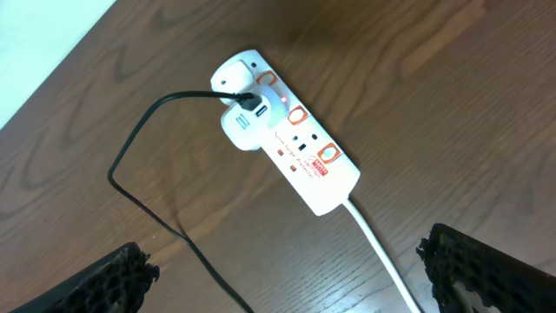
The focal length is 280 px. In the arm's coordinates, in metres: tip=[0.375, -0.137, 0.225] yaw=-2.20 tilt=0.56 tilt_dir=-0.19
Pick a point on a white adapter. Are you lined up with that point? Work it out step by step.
White adapter: pixel (244, 126)
Going straight down, the gripper lands at: (328, 202)
Error right in the image ≈ -0.079 m
Error up in the image ≈ 0.078 m
Image right, in the arm's axes = (cos(yaw), sin(yaw)) = (cos(-2.20), sin(-2.20)) = (-0.589, -0.808)
Image up, in the arm's axes = (-sin(yaw), cos(yaw)) = (0.808, -0.589)
Move = error right × image right + error up × image up = -0.079 × (-0.589, -0.808) + 0.078 × (0.808, -0.589) = (0.110, 0.018) m
New position = tip + move = (0.375, -0.137) + (0.110, 0.018) = (0.485, -0.119) m
Distance to move = √(0.110² + 0.018²) = 0.111 m
Lined up (within 0.02 m)? 0.111 ≥ 0.02, so no
